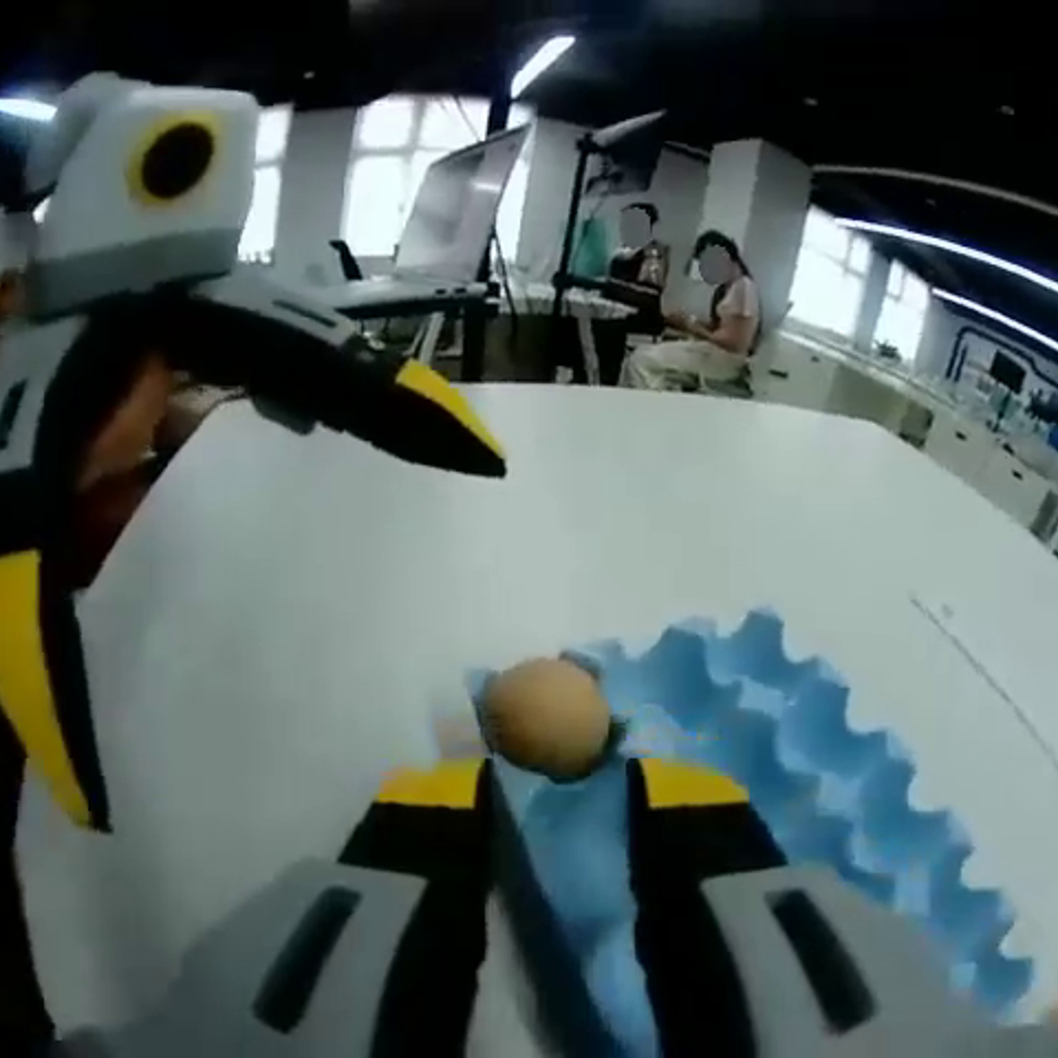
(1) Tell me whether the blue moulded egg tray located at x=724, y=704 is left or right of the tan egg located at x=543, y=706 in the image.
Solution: Right.
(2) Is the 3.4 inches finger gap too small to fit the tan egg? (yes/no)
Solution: No.
